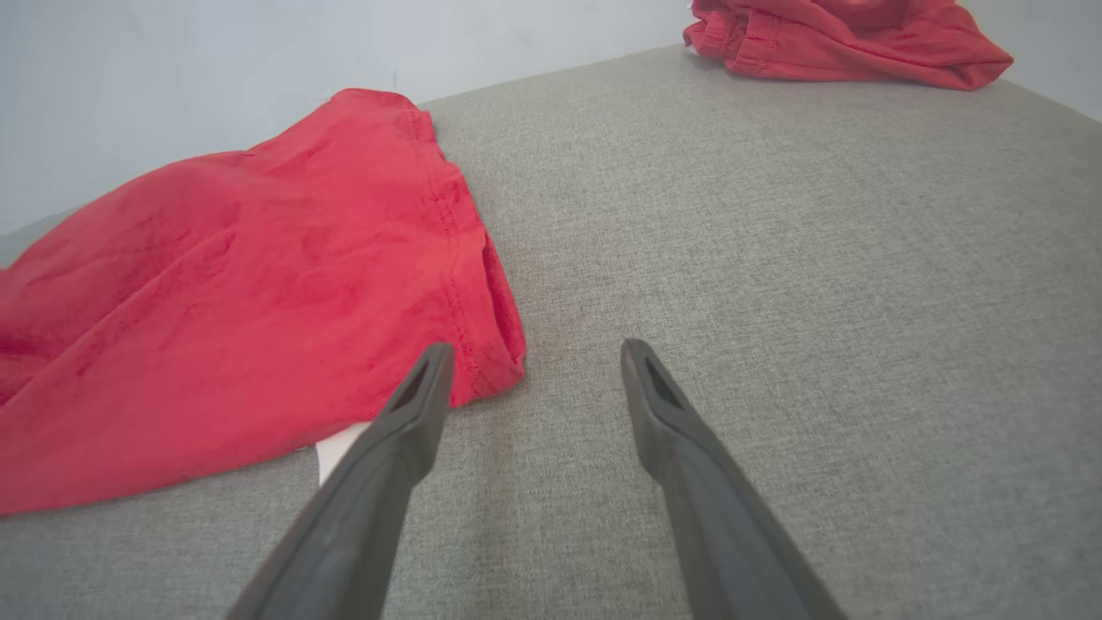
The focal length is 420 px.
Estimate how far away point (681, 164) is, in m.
0.211
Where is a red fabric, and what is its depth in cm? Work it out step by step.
Location: (794, 40)
Endpoints: (687, 28), (997, 47)
Span in the image = sqrt((997 - 687)^2 + (47 - 28)^2) = 311 px
True span: about 19.2 cm
Distance = focal length * true span / span in the image = 420 * 19.2 / 311 = 25.9 cm
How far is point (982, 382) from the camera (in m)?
0.121
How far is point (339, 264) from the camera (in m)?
0.197
